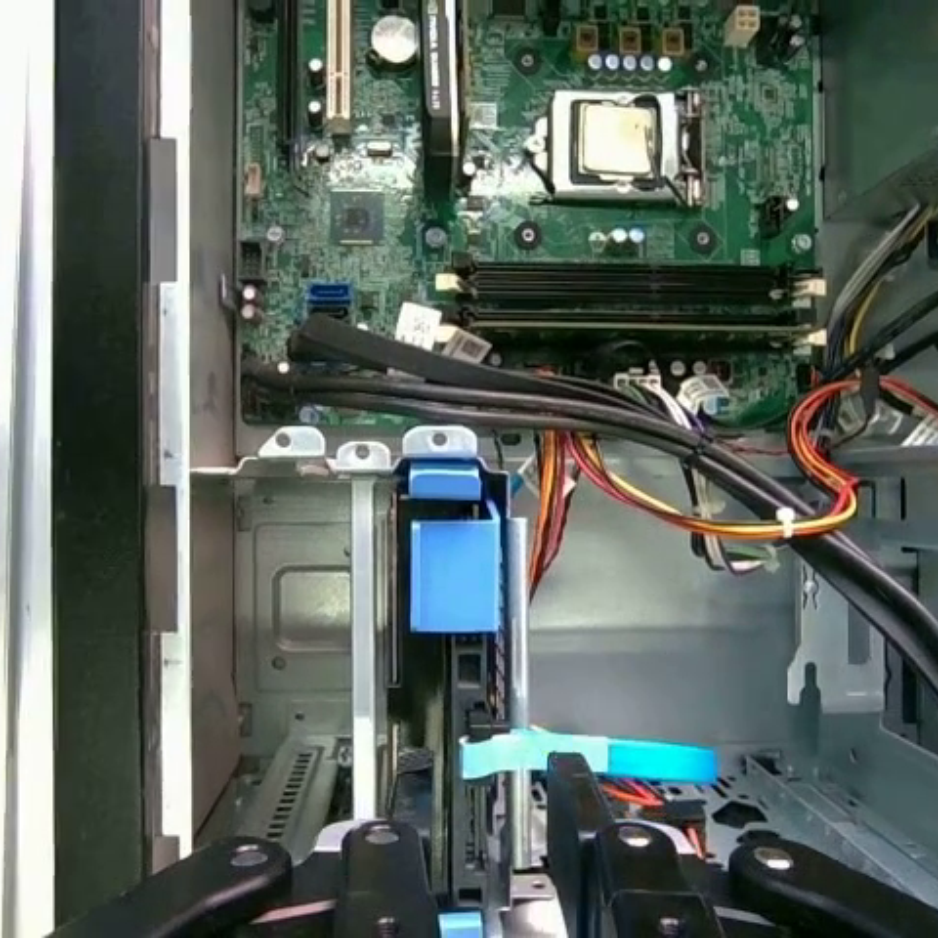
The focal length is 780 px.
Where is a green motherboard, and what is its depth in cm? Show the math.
Location: (337, 206)
Edge pixels: (241, 180), (813, 180)
Apparent size = 813 - 241 = 572 px
True size ≈ 24.6 cm
Distance from the camera = focal length * true size / apparent size = 780 * 24.6 / 572 = 33.5 cm
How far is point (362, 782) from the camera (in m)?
0.18
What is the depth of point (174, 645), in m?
0.17
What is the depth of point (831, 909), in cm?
9.6
